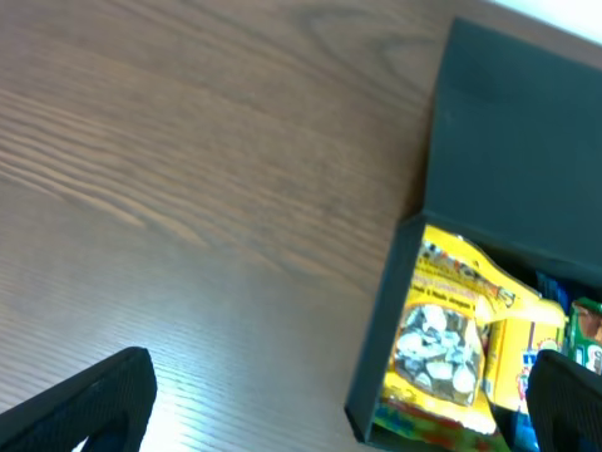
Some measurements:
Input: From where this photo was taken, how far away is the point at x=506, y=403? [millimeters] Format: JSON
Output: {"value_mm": 311}
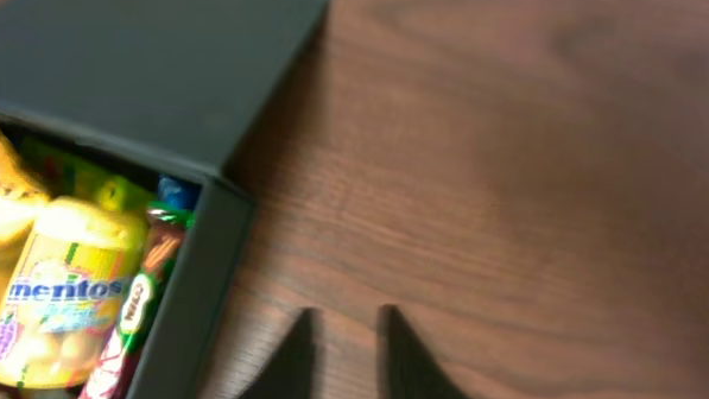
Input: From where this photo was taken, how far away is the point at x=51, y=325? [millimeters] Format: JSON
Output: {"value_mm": 187}
